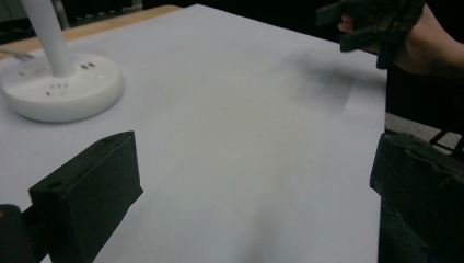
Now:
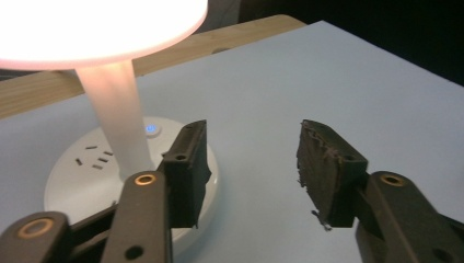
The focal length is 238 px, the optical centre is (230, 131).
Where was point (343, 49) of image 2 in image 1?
[211, 19]
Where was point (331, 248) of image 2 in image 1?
[195, 99]
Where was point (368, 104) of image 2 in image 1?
[225, 43]
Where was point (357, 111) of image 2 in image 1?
[218, 46]
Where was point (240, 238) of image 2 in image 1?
[140, 102]
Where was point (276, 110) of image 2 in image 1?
[161, 51]
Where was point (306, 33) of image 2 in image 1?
[185, 12]
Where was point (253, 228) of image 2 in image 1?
[148, 98]
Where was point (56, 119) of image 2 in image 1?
out of view
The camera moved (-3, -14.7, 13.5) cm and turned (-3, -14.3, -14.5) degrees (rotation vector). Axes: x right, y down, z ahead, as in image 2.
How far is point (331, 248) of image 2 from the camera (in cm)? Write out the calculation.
Same point in image 1: (195, 99)
Lens distortion: small
Corrected for the turn = (195, 99) rotated by (3, 14.3, 14.5) degrees = (265, 86)
Parallax in y = 86 - 248 = -162 px
Pixels from centre = 86 - 131 = -45 px
Depth = (focal length · move down - pixels from centre · move ahead) / parallax = (238 · (-14.7) - (-45) · 13.5) / (-162) = (-3498.6 - (-607.5)) / (-162) = -2891.1 / (-162) = 17.8 cm
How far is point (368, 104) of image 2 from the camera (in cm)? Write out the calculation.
Same point in image 1: (225, 43)
Lens distortion: small
Corrected for the turn = (225, 43) rotated by (3, 14.3, 14.5) degrees = (311, 34)
Parallax in y = 34 - 104 = -70 px
Pixels from centre = 34 - 131 = -97 px
Depth = (focal length · move down - pixels from centre · move ahead) / parallax = (238 · (-14.7) - (-97) · 13.5) / (-70) = (-3498.6 - (-1309.5)) / (-70) = -2189.1 / (-70) = 31.3 cm
